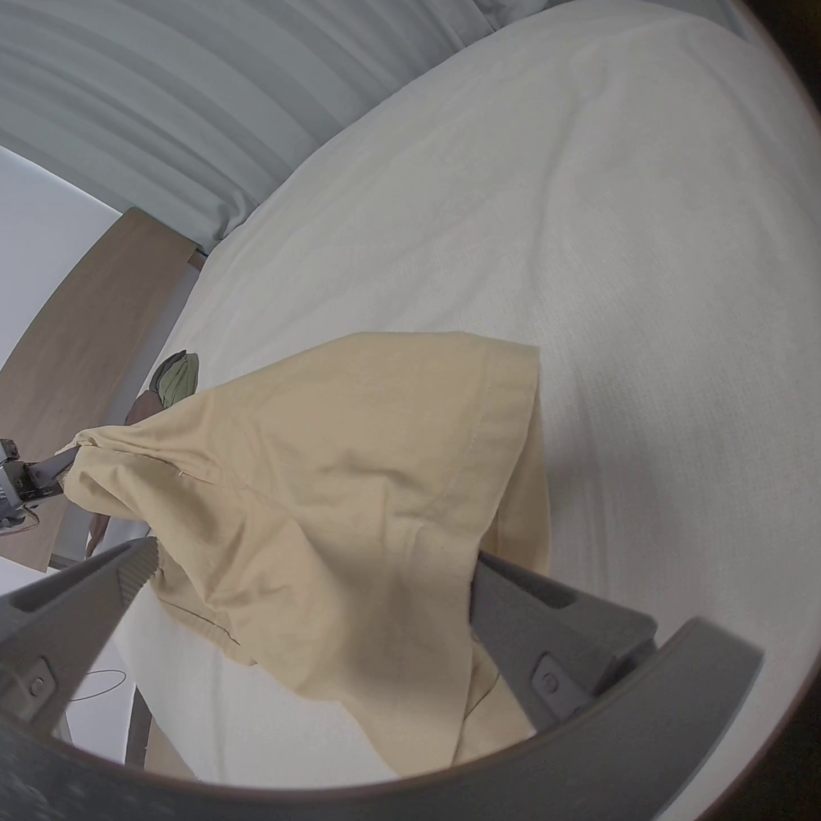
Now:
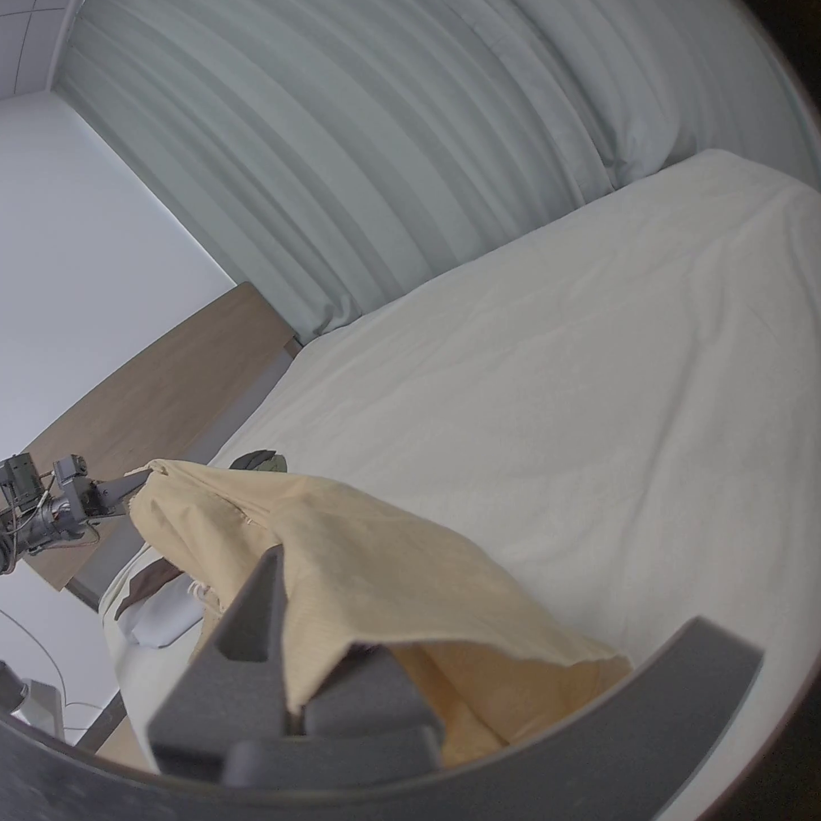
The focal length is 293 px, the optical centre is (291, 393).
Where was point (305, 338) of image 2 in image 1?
[207, 246]
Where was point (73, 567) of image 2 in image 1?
[47, 544]
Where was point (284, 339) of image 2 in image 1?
[187, 254]
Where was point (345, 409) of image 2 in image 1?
[242, 285]
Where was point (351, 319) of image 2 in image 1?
[248, 213]
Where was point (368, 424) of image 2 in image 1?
[260, 286]
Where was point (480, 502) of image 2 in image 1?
[361, 298]
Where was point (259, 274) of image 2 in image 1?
[142, 195]
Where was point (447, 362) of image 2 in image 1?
[327, 205]
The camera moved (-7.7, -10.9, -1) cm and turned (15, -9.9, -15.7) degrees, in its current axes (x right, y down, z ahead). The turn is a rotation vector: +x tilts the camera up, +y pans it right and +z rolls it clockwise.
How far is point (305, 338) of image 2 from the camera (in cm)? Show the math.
In image 1: (207, 246)
Lens distortion: too large to triangulate
Depth by eye ~ 149.1 cm
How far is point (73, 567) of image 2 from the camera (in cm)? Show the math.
In image 1: (47, 544)
Lens distortion: too large to triangulate
Depth by eye ~ 70.9 cm
